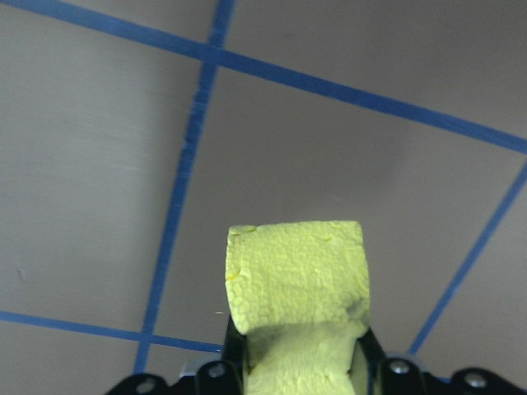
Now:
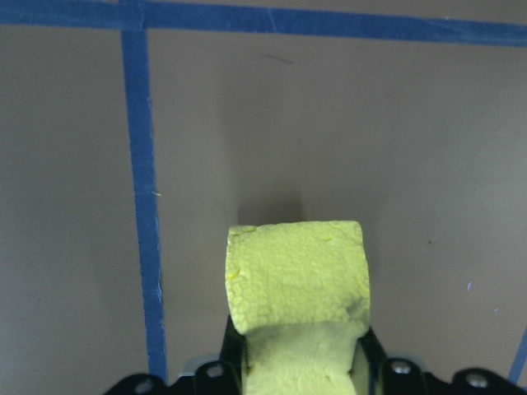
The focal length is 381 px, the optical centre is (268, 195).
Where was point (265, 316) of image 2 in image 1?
moved
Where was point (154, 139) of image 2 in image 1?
[507, 210]
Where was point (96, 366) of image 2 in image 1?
[393, 326]
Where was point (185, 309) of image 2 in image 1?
[461, 306]
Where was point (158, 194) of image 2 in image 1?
[490, 239]
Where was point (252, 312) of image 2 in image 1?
moved
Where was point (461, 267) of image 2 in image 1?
out of view
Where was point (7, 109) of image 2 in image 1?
[449, 178]
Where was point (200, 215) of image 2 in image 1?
[503, 255]
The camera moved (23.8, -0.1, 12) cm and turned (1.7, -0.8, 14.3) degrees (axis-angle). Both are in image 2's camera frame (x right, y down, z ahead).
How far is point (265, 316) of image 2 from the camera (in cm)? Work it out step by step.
Match in image 1: it moved, so can't triangulate
Depth by eye: about 13.2 cm
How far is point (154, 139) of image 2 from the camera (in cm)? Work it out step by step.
Match in image 1: (507, 210)
Lens distortion: small
With the camera's turn undone = (507, 210) rotated by (-1.7, 0.8, -14.3) degrees = (512, 161)
Shift in x = 512 - 154 = 358 px
Pixels from centre = 512 - 268 = 244 px
Depth = (focal length * move right - pixels from centre * move ahead) / shift = (381 * 23.8 - 244 * 12) / 358 = (9067.8 - 2928) / 358 = 6139.8 / 358 = 17.2 cm
